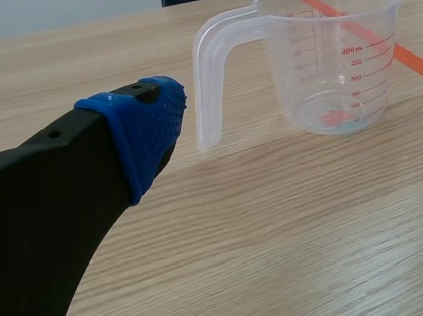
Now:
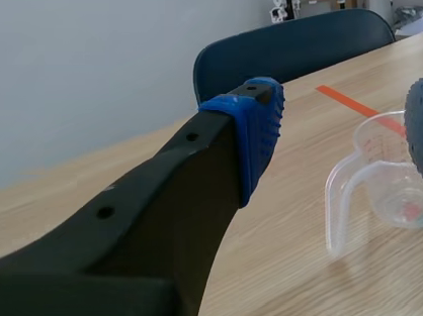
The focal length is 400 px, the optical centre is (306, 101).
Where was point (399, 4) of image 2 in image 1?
out of view
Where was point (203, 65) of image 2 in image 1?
out of view
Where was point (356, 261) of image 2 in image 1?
[232, 165]
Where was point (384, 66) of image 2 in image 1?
out of view
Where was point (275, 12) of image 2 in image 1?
out of view
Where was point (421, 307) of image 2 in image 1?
[289, 231]
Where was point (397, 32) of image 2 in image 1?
out of view
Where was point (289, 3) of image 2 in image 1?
out of view
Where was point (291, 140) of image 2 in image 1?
hidden
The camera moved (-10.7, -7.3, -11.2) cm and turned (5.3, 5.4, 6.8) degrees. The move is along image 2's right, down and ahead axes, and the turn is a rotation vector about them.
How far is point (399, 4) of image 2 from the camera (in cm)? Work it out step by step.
In image 1: out of view, so can't triangulate
Depth by eye ≈ 280.0 cm
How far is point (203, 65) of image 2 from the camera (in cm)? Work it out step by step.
In image 1: out of view, so can't triangulate
Depth by eye ≈ 75.2 cm
